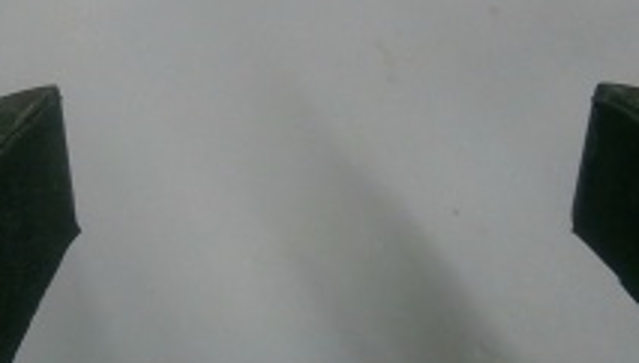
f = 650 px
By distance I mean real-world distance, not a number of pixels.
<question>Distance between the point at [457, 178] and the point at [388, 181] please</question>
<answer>0.7 in</answer>
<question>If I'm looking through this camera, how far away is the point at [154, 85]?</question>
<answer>7.0 in</answer>
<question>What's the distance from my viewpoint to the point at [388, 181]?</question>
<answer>6.3 in</answer>
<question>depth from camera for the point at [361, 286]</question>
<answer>5.9 in</answer>
